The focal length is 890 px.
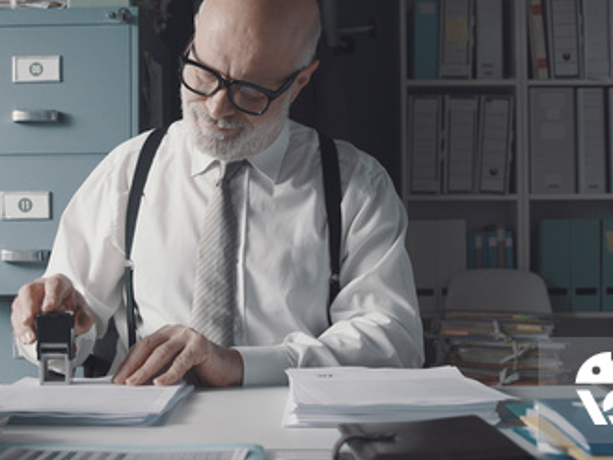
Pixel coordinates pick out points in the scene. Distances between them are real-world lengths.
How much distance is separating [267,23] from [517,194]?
199 cm

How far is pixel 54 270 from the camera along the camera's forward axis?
5.64 feet

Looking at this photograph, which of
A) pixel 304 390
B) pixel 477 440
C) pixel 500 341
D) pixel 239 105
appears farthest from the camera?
pixel 500 341

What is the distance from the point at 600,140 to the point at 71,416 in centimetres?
283

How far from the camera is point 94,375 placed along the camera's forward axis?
5.38 ft

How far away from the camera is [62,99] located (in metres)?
2.44

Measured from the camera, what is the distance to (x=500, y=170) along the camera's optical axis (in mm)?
3383

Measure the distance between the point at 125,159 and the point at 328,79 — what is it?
1.28 m

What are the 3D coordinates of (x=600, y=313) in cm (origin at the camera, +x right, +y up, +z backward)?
(108, -31, -339)

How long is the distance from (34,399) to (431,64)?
101 inches

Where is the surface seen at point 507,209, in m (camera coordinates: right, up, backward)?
(0.79, 0.08, -3.59)

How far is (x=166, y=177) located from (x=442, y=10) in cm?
191

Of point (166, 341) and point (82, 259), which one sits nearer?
point (166, 341)

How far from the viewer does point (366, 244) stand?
1707 mm

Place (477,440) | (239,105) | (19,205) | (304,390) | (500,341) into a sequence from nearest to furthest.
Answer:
(477,440) < (304,390) < (239,105) < (19,205) < (500,341)

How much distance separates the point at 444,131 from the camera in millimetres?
3377

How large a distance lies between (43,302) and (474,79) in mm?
2402

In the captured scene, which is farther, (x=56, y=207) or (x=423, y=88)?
(x=423, y=88)

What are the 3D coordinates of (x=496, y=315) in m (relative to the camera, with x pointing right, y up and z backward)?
(0.67, -0.30, -3.23)

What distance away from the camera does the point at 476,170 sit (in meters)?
3.39

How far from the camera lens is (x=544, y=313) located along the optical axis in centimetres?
323

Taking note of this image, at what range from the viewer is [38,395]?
1.11m

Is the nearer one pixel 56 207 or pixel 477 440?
pixel 477 440
